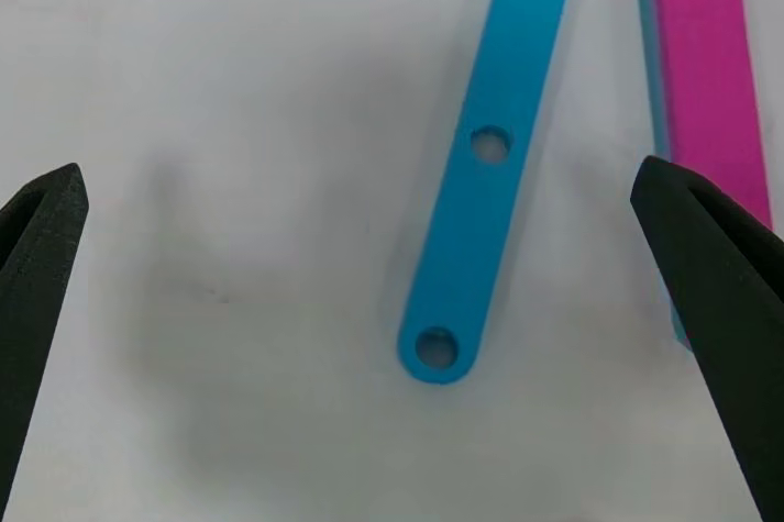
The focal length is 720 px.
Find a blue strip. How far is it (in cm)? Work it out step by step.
Location: (457, 268)
Edge pixels: (451, 149), (522, 168)
Apparent size = √((522 - 451)² + (168 - 149)²) = 73 px
Real size ≈ 1.7 cm
Depth = focal length · real size / apparent size = 720 · 1.7 / 73 = 16.8 cm
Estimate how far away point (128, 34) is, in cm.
18.9
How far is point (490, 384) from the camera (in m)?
0.167
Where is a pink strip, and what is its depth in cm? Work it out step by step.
Location: (707, 70)
Edge pixels: (661, 48), (747, 36)
Apparent size = √((747 - 661)² + (48 - 36)²) = 87 px
Real size ≈ 2.1 cm
Depth = focal length · real size / apparent size = 720 · 2.1 / 87 = 17.4 cm
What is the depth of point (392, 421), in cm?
16.6
